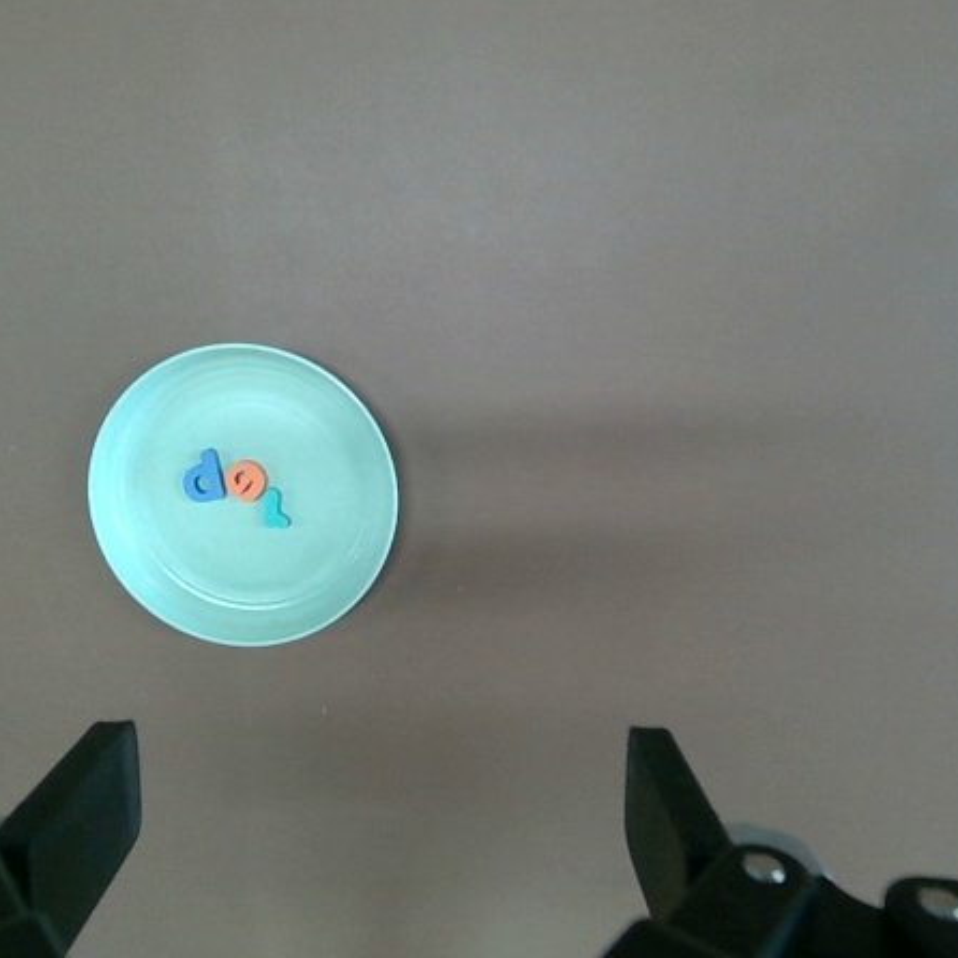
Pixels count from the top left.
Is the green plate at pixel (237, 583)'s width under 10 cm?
no

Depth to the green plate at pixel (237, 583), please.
55.7 cm

